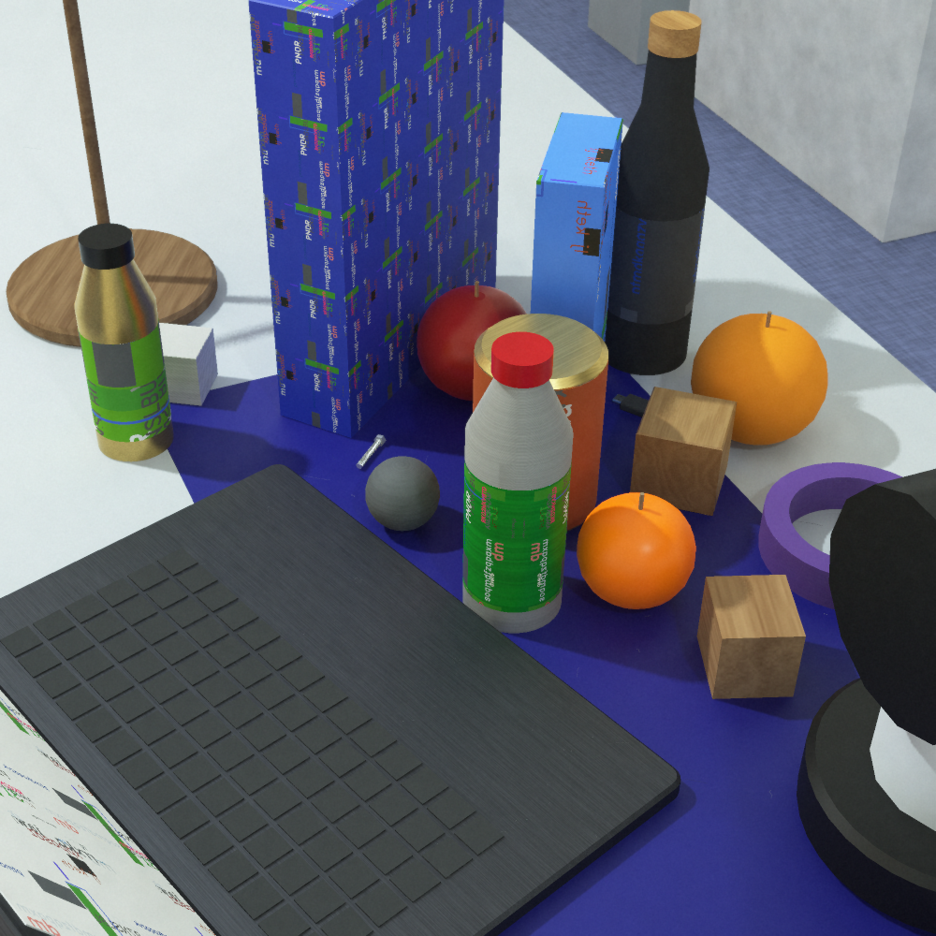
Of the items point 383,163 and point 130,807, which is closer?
point 130,807

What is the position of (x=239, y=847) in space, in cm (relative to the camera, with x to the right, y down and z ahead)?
(-10.3, 17.0, 67.2)

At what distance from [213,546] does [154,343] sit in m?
0.132

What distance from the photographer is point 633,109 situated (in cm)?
289.0

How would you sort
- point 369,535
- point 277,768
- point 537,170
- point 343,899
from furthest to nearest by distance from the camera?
point 537,170
point 369,535
point 277,768
point 343,899

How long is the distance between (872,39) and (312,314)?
176.6cm

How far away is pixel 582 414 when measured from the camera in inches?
32.04

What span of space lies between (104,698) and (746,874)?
320 mm

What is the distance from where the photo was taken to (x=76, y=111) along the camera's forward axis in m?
1.308

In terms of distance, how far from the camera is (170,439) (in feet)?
3.041

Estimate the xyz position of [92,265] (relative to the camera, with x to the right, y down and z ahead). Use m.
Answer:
(-0.211, -0.114, 0.841)

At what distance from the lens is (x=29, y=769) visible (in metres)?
0.630

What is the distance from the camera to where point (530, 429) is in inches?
28.61

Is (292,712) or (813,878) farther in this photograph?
(292,712)

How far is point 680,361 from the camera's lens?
100.2 centimetres

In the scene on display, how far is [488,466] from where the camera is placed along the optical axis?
0.738 metres

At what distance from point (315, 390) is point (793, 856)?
16.10 inches
